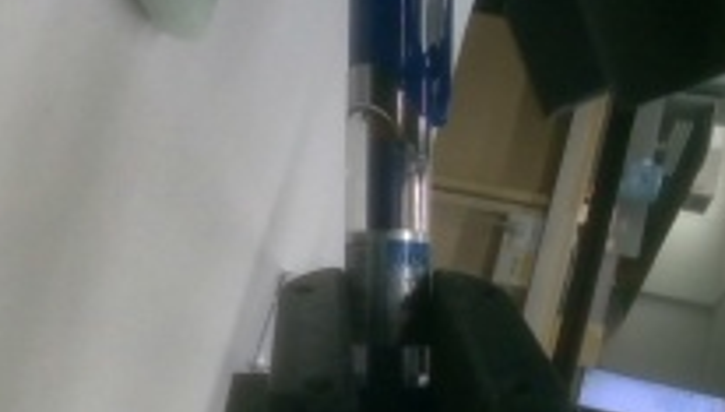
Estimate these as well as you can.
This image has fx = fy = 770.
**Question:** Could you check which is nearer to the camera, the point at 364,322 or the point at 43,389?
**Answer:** The point at 364,322, I think.

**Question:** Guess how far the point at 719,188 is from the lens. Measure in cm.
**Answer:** 388.8 centimeters.

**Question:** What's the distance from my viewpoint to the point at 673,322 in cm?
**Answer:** That's 395.1 centimeters.

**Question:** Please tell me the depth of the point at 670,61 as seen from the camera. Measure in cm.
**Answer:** 7.2 centimeters.

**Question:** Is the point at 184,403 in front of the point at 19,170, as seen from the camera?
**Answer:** no

